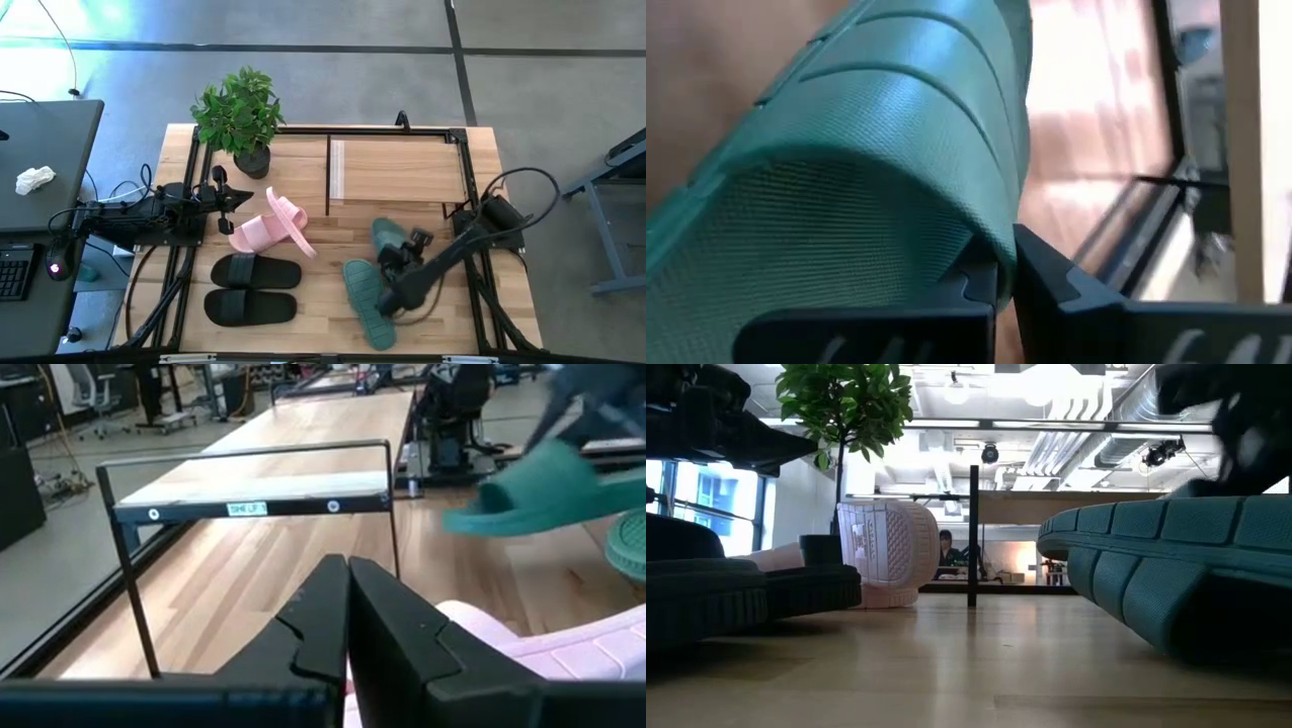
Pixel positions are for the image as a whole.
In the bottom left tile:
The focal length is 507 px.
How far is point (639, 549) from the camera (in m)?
0.381
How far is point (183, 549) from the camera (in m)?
0.639
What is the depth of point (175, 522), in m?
0.369
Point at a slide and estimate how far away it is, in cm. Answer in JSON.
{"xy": [578, 494], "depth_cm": 41.7}
